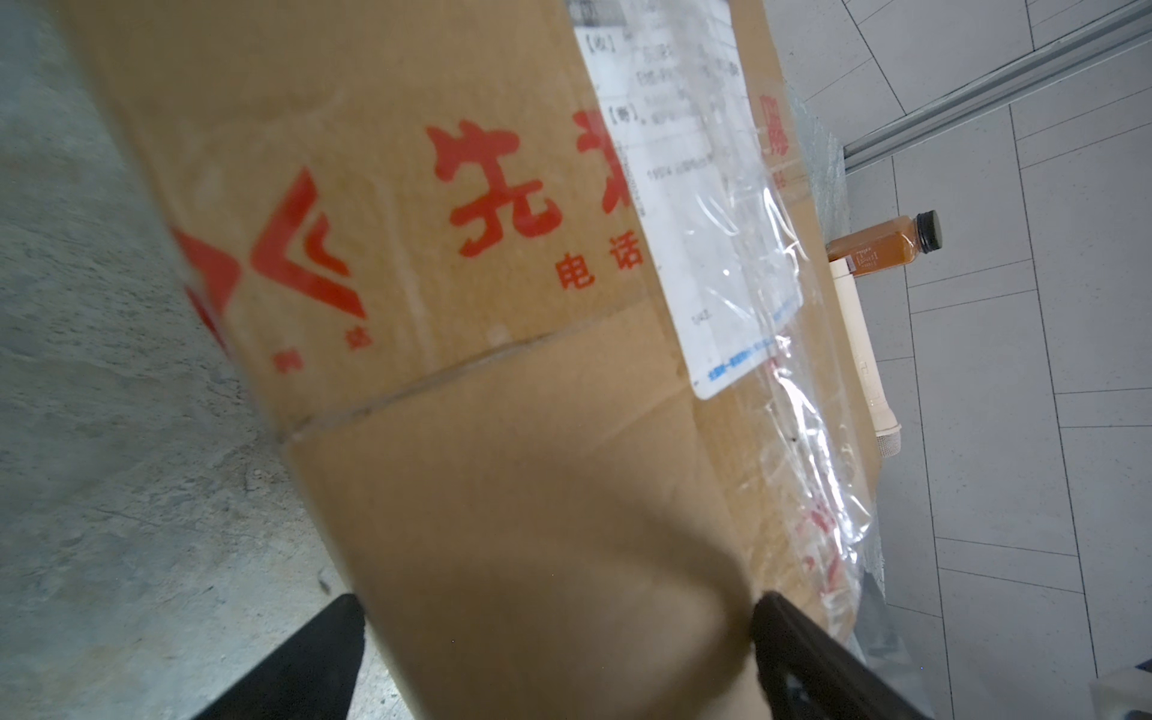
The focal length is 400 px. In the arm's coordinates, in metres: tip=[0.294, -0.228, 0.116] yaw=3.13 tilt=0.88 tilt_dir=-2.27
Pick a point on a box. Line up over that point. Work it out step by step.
Box: at (558, 513)
Spot straight below the gripper: (552, 617)
Error right in the picture ≈ -0.010 m
Error up in the picture ≈ 0.024 m
Picture right, in the arm's axes = (cos(yaw), sin(yaw)) = (cos(3.13), sin(3.13)) = (-1.000, 0.012)
Picture up, in the arm's axes = (-sin(yaw), cos(yaw)) = (-0.012, -1.000)
Move = error right · picture right + error up · picture up = -0.010 · (-1.000, 0.012) + 0.024 · (-0.012, -1.000) = (0.010, -0.024) m
Target = tip + move = (0.294, -0.228) + (0.010, -0.024) = (0.304, -0.252) m
Length of the move = √(0.010² + (-0.024)²) = 0.026 m
Lined up already (within 0.02 m)? 0.026 ≥ 0.02, so no
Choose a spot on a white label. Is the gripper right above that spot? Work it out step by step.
White label: at (662, 143)
Spot straight below the gripper: (552, 617)
Error right in the picture ≈ 0.015 m
Error up in the picture ≈ 0.106 m
Picture right, in the arm's axes = (cos(yaw), sin(yaw)) = (cos(3.13), sin(3.13)) = (-1.000, 0.012)
Picture up, in the arm's axes = (-sin(yaw), cos(yaw)) = (-0.012, -1.000)
Move = error right · picture right + error up · picture up = 0.015 · (-1.000, 0.012) + 0.106 · (-0.012, -1.000) = (-0.016, -0.106) m
Target = tip + move = (0.294, -0.228) + (-0.016, -0.106) = (0.278, -0.334) m
Length of the move = √((-0.016)² + (-0.106)²) = 0.107 m
Lined up (within 0.02 m)? 0.107 ≥ 0.02, so no
